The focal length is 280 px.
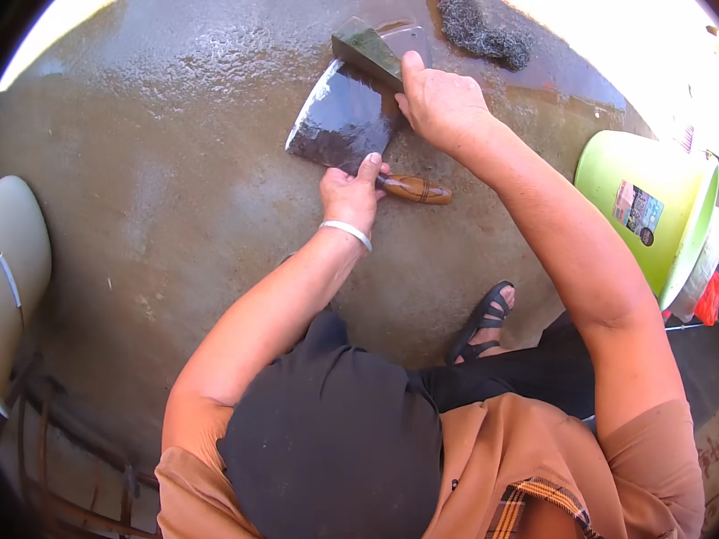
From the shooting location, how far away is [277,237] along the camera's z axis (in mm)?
385

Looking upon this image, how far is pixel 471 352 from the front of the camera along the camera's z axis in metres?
0.545

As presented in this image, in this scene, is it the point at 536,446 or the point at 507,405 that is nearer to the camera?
the point at 536,446

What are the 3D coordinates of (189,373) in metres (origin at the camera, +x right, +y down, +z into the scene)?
(-0.146, 0.087, 0.190)

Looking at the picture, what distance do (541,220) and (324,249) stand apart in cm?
19.8

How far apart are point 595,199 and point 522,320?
1.272ft

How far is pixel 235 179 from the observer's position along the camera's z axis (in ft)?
1.060

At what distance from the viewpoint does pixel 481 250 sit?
484 mm

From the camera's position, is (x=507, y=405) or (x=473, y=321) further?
(x=473, y=321)

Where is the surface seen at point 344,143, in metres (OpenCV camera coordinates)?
(-0.019, -0.155, 0.314)

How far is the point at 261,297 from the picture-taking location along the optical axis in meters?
0.232

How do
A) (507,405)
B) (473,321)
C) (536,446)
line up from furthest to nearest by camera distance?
(473,321) > (507,405) > (536,446)

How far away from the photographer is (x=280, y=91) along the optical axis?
0.275m

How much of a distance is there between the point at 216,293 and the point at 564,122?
2.272 ft

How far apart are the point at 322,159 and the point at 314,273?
0.153 meters

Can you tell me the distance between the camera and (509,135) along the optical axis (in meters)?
0.189

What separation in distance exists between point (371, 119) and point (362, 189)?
10.1 cm

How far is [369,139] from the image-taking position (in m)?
0.315

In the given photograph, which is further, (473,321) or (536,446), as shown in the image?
(473,321)

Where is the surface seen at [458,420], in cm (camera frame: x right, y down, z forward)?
(7.6, 11.8, 18.1)

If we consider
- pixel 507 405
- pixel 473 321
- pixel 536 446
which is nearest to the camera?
pixel 536 446

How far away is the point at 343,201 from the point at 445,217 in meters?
0.212

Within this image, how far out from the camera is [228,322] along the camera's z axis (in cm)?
21.6
